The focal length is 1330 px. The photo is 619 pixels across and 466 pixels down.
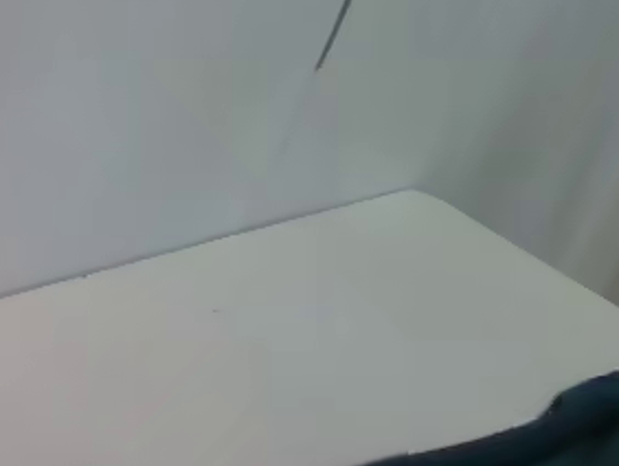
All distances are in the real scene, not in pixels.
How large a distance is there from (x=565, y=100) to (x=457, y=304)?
0.383 meters

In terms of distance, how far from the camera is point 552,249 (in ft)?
4.544

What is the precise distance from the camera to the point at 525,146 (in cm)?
109.6

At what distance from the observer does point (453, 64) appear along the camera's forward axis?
86.2 cm

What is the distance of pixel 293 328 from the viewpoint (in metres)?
0.676

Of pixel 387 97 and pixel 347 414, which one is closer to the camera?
pixel 347 414

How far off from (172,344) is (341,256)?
0.614 ft

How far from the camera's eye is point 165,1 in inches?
21.81

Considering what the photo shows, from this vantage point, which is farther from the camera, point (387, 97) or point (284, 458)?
point (387, 97)

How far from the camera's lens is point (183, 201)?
66.6 cm

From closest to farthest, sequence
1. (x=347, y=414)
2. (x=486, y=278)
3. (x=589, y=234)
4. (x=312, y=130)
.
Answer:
(x=347, y=414), (x=312, y=130), (x=486, y=278), (x=589, y=234)

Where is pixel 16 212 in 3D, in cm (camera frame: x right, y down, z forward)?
(-11.9, -0.9, 55.6)

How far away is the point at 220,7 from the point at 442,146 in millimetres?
365

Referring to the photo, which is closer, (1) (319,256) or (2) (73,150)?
(2) (73,150)

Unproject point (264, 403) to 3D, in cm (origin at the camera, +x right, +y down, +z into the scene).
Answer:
(-2.0, 7.6, 60.6)

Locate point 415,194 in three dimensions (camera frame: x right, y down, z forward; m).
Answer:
(0.074, -0.027, 0.924)

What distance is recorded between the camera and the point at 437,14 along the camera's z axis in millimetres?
795

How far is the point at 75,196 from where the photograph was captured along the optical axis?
1.919ft

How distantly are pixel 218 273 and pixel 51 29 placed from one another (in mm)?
216

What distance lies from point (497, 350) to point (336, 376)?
140 millimetres

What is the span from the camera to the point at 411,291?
77.9 centimetres

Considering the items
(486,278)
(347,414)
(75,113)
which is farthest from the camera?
(486,278)

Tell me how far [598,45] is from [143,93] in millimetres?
619
